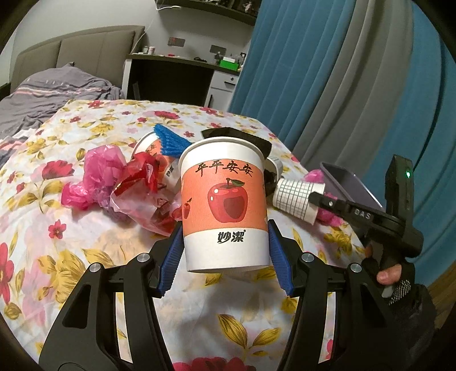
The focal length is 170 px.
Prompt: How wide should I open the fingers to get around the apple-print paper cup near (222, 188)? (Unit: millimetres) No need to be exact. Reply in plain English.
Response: That'd be about 52 mm.

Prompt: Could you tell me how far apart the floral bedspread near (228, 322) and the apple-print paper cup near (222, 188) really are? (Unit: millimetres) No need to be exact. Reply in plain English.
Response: I get 140 mm.

